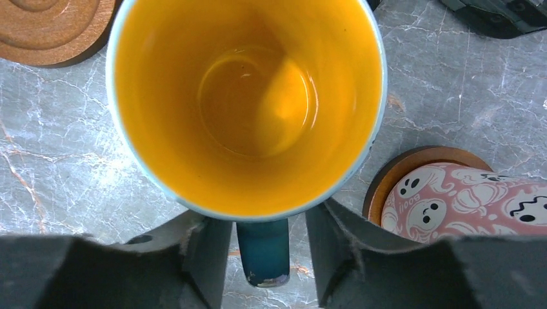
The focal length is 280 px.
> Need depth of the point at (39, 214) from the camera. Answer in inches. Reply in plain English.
The point at (39, 214) sits about 8.2 inches away.
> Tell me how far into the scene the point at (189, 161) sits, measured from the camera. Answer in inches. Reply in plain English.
About 4.2 inches from the camera.
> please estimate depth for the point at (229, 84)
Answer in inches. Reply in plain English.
5.7 inches or so.
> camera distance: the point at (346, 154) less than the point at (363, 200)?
Yep.
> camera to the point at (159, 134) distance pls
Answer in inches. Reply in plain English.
That's 3.7 inches.
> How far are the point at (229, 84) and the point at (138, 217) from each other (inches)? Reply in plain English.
The distance is about 5.3 inches.
